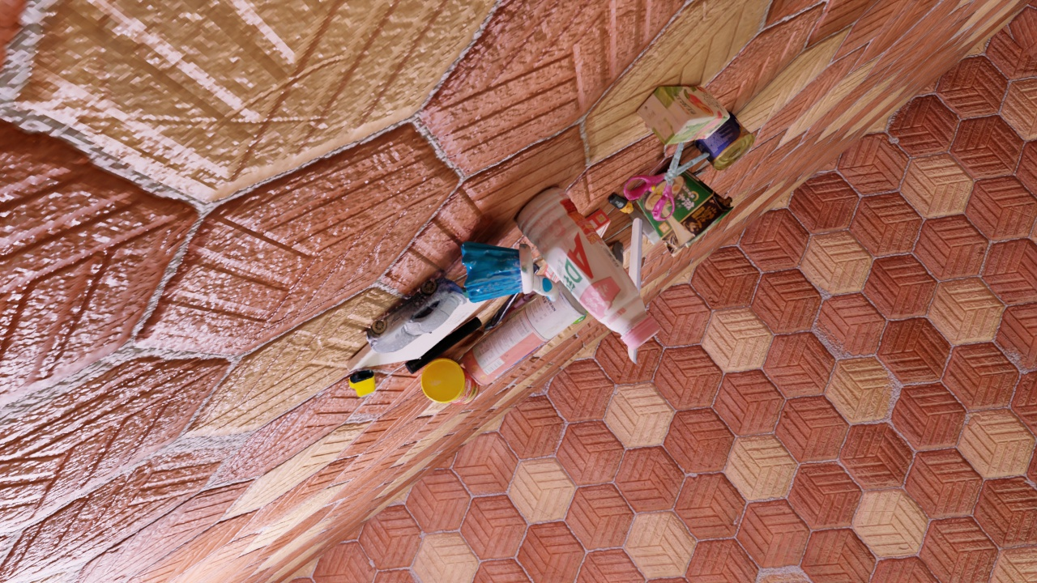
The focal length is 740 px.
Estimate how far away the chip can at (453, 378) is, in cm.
129.2
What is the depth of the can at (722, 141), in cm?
111.4
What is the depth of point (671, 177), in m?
1.038
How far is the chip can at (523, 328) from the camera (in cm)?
123.2
